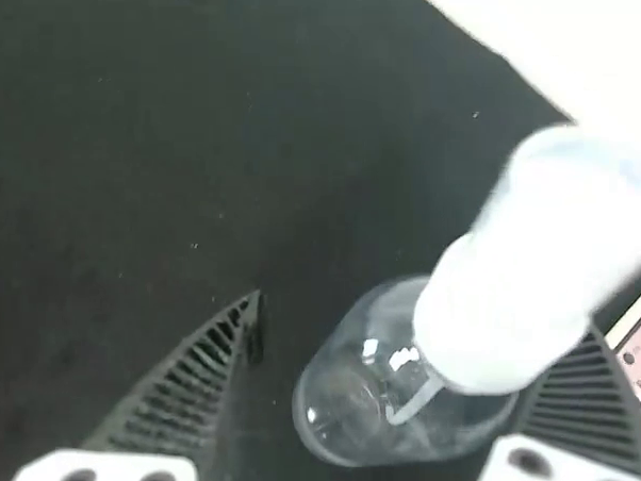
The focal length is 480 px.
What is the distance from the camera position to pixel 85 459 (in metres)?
0.078

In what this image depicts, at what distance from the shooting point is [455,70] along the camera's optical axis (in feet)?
0.926

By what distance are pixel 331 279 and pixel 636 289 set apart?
0.506ft

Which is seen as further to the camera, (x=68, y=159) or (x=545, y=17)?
(x=545, y=17)

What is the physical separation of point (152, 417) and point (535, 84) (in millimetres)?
287

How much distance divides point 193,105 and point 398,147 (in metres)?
0.102

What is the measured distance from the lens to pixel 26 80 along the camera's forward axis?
21.7 centimetres

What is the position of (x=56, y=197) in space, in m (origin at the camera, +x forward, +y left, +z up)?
(0.195, 0.106, 0.017)

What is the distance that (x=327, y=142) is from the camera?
23.4 centimetres

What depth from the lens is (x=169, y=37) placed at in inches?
9.55

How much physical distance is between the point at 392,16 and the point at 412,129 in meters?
0.083

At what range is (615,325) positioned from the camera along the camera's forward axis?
0.731 feet

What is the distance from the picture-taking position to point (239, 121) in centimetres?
22.9

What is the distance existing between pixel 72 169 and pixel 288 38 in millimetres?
129

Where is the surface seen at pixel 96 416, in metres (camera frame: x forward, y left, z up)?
(0.164, 0.076, -0.059)

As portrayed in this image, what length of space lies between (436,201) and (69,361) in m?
0.169

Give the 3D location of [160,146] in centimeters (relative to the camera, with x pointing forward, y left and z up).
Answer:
(21.4, 7.1, 4.2)

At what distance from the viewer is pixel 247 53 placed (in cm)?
24.8

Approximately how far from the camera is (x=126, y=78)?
227 millimetres
